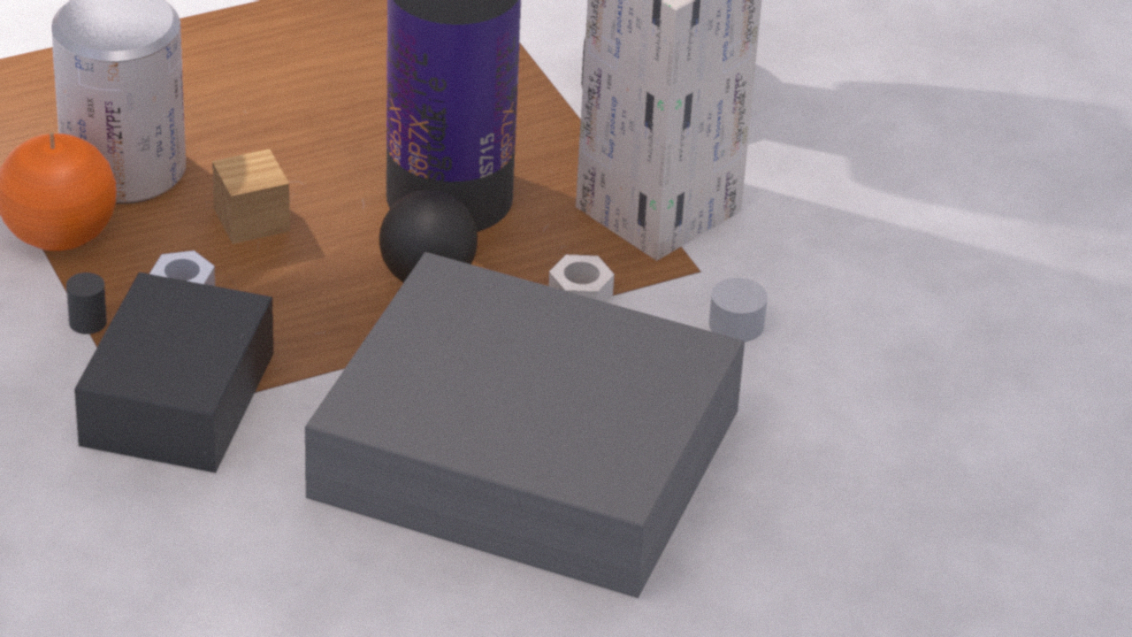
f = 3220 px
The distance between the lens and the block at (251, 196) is 1.9m.
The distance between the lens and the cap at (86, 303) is 1.8m.
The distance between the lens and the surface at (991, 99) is 2.0m.
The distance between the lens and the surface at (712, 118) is 1.9m.
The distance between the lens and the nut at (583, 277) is 1.9m.
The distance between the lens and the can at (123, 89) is 1.8m.
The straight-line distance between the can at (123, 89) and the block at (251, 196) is 0.1m.
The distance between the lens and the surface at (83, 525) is 1.7m.
